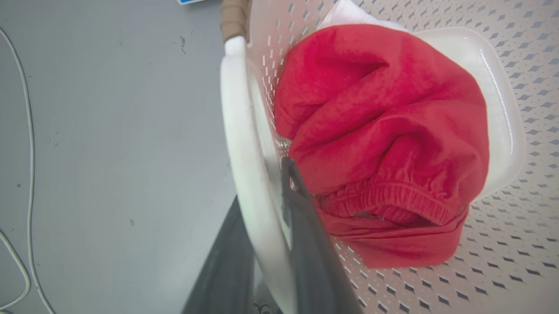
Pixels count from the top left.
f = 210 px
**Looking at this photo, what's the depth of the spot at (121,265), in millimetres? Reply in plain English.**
The distance from the camera to the spot at (121,265) is 439 mm.

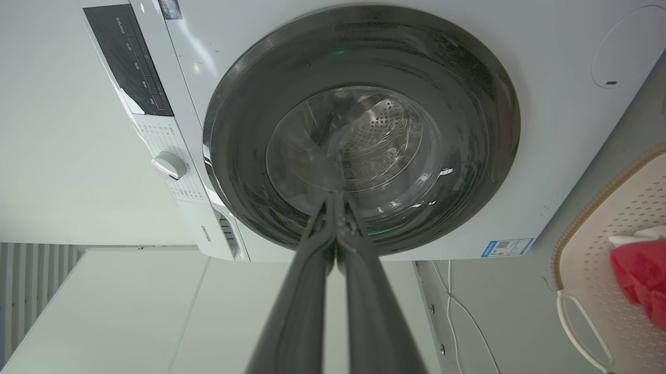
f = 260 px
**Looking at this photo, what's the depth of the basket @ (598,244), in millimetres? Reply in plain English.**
The distance from the camera to the basket @ (598,244) is 396 mm.

